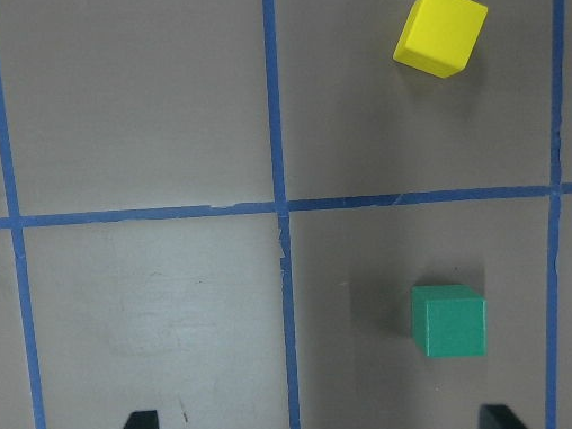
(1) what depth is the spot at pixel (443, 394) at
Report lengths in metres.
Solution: Approximately 0.485 m
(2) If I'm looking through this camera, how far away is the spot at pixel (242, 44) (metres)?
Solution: Approximately 0.450 m
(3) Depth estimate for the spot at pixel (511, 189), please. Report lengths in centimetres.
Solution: Approximately 46.6 cm
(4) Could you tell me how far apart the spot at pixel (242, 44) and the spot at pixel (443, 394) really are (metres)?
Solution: Approximately 0.365 m
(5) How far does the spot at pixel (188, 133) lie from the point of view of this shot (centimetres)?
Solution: Approximately 45.7 cm
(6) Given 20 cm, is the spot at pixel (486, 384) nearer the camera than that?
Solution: Nope
